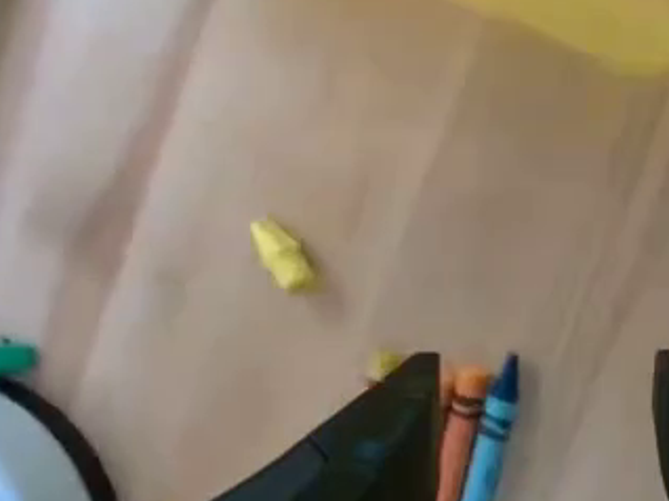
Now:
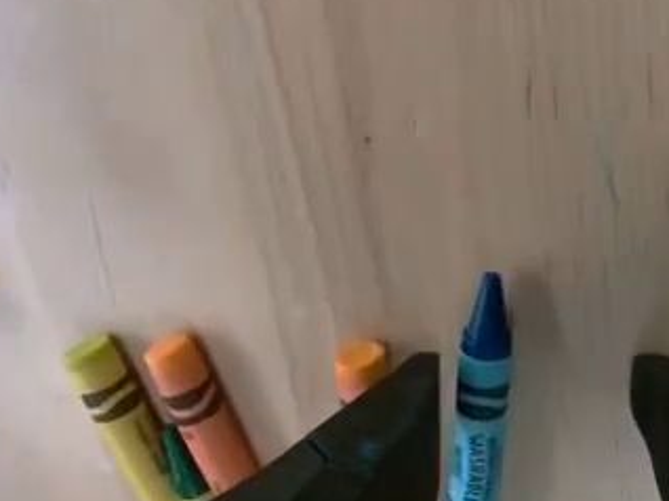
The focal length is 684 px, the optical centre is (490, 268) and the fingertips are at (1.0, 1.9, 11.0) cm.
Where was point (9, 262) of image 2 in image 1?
[365, 283]
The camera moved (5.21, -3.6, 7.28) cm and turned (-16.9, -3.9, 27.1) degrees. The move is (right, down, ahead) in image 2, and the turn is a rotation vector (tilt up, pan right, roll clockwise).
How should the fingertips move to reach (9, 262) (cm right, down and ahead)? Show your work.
In image 1: (365, 283)
Lens distortion: small
With the camera's turn undone = (365, 283) rotated by (16.9, 3.9, -27.1) degrees = (382, 132)
Disparity in x = 382 - 9 = 373 px
Pixels from centre = 382 - 490 = -108 px
Depth = (focal length × move right - pixels from centre × move ahead) / disparity = (684 × 5.21 - (-108) × 7.28) / 373 = (3563.64 - (-786.24)) / 373 = 4349.88 / 373 = 11.7 cm
Right of the camera = (x - centre x) × depth / focal length = (9 - 490) × 11.7 / 684 = -8.2 cm
Down from the camera = (y - centre y) × depth / focal length = (262 - 268) × 11.7 / 684 = -0.1 cm
From the fingertips = (right, down, depth) - fingertips = (-8.2, -0.1, 11.7) - (1.0, 1.9, 11.0) = (-9.2, -2.0, 0.7) cm
Is that point where the fingertips would close? no
